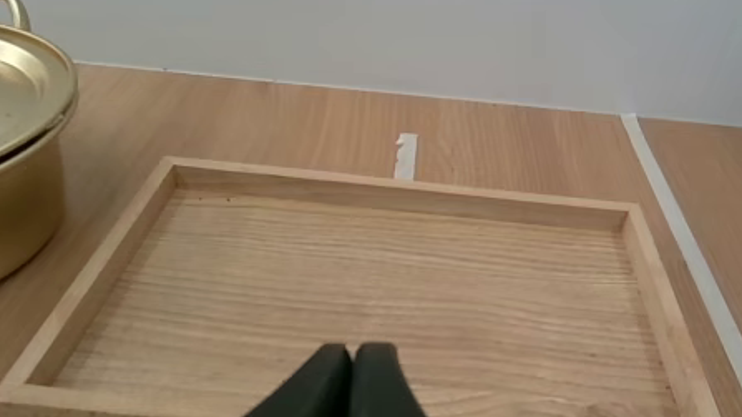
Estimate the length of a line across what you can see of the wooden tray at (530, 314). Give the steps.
Physical size ≈ 26.1 cm
Edges: (63, 297), (698, 359)
Size in the image = √((698 - 63)² + (359 - 297)²) = 638 px
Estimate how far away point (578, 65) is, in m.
0.470
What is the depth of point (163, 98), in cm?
44.8
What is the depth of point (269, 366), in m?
0.261
